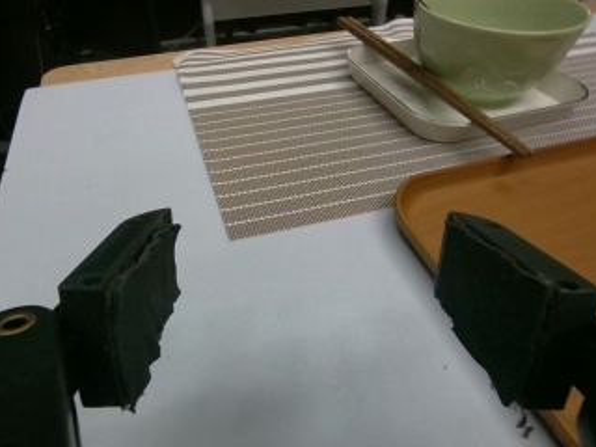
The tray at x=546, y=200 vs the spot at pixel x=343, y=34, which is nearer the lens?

Closer: the tray at x=546, y=200

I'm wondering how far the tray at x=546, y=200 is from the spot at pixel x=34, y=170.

Close to 32.1 cm.

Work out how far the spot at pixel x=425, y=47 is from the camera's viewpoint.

It's roughly 31.2 cm from the lens.

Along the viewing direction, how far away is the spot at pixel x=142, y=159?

Approximately 26.7 cm.

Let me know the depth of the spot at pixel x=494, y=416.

Looks like 15.9 cm.

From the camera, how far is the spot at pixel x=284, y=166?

26.7 cm.

